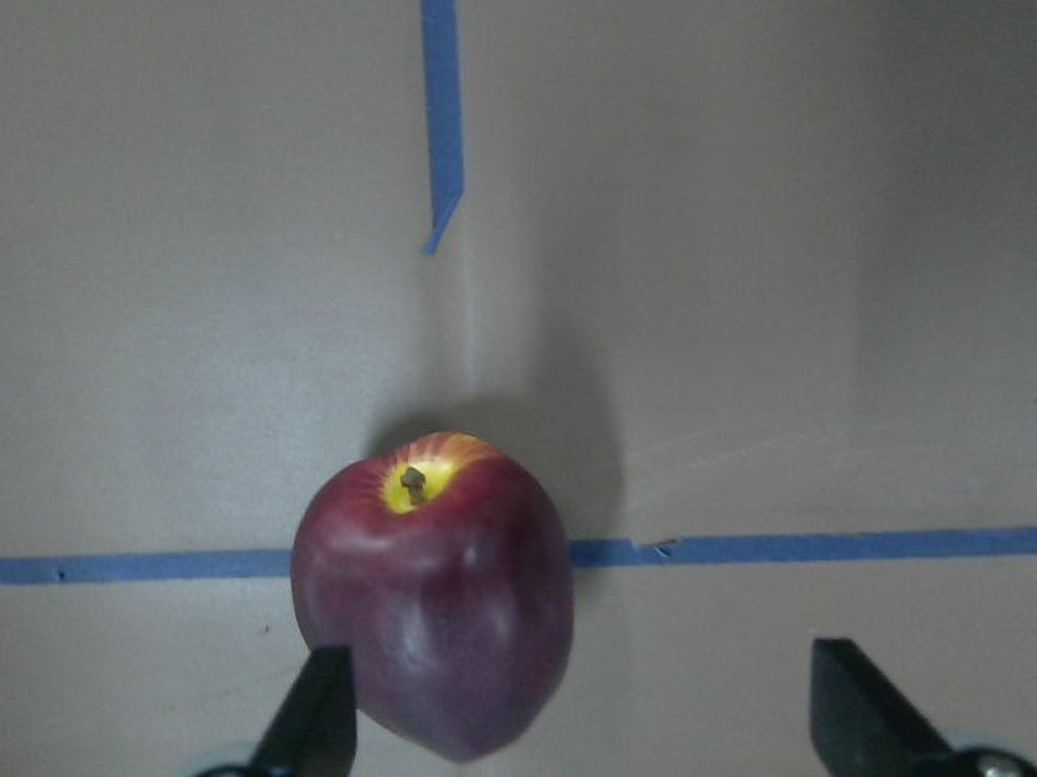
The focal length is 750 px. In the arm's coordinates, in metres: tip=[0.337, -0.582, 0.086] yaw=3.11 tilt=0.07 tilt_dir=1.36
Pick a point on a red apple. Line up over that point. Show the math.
Red apple: pixel (430, 554)
Where the gripper would land: (568, 581)
Offset right in the image ≈ -0.033 m
Offset up in the image ≈ 0.015 m
Image right, in the arm's axes = (cos(yaw), sin(yaw)) = (cos(3.11), sin(3.11)) = (-1.000, 0.032)
Image up, in the arm's axes = (-sin(yaw), cos(yaw)) = (-0.032, -1.000)
Move = offset right × image right + offset up × image up = -0.033 × (-1.000, 0.032) + 0.015 × (-0.032, -1.000) = (0.033, -0.016) m
Goal = tip + move = (0.337, -0.582) + (0.033, -0.016) = (0.370, -0.598) m
Length of the move = √(0.033² + (-0.016)²) = 0.037 m
Already lined up (within 0.02 m)? 0.037 ≥ 0.02, so no
